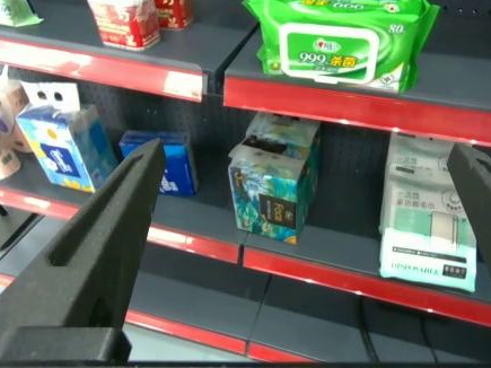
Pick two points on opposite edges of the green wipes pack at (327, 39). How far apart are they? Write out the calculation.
True size ≈ 19.0 cm
Edge pixels: (261, 36), (424, 44)
Size in the image = √((424 − 261)² + (44 − 36)²) = 163 px
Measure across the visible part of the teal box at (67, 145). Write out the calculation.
True size ≈ 15.5 cm
Edge pixels: (38, 161), (102, 127)
Size in the image = √((102 − 38)² + (161 − 127)²) = 72 px
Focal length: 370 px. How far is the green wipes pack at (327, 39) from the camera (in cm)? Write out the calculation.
Depth = focal length × true size / size in the image = 370 × 19.0 / 163 = 43.1 cm
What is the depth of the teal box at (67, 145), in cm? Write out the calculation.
Depth = focal length × true size / size in the image = 370 × 15.5 / 72 = 79.7 cm
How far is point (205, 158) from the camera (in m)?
0.955
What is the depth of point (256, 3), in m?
0.437
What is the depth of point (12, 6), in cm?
56.9
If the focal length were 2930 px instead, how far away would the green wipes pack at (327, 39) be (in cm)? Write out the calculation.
Depth = focal length × true size / size in the image = 2930 × 19.0 / 163 = 341.5 cm
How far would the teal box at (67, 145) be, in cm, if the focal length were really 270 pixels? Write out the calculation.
Depth = focal length × true size / size in the image = 270 × 15.5 / 72 = 58.1 cm
